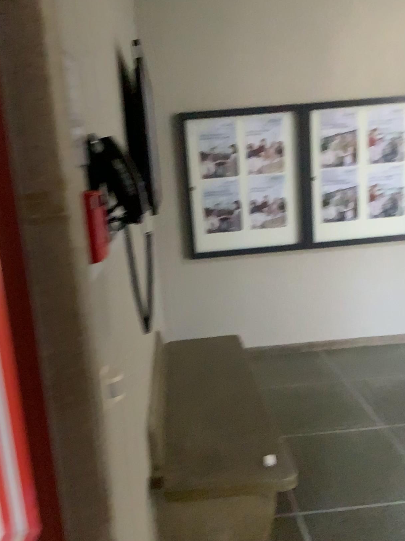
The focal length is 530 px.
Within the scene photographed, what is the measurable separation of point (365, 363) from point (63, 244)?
3.59 metres

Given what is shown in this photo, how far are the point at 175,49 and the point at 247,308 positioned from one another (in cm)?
209

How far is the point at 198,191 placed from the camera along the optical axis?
4.19 meters

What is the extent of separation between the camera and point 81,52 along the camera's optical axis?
44.7 inches

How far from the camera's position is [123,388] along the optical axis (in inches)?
54.8

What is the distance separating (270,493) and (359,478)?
71cm

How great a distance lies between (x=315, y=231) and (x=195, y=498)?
106 inches

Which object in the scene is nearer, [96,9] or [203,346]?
[96,9]

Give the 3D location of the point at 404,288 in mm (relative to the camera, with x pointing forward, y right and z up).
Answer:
(4423, 1695, -154)

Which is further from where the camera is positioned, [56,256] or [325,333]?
[325,333]

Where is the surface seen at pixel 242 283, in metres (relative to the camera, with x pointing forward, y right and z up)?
(4.36, 0.33, -0.11)

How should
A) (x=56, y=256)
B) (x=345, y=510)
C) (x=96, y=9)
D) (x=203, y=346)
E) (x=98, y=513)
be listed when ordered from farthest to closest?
(x=203, y=346), (x=345, y=510), (x=96, y=9), (x=98, y=513), (x=56, y=256)

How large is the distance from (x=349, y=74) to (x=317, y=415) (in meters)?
2.57

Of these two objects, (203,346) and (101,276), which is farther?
(203,346)

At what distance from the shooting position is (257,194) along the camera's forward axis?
13.8 ft

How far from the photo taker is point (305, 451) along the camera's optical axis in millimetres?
2898

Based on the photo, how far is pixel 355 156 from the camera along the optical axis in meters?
4.20

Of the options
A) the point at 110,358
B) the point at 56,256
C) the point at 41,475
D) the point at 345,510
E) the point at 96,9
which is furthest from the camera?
the point at 345,510

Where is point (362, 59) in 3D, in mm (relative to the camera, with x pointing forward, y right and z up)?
(4053, 1225, 1613)

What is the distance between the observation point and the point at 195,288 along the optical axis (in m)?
4.35

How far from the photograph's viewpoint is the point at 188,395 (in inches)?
103

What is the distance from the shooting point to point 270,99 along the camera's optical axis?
408 cm

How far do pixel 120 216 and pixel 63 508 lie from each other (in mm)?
695
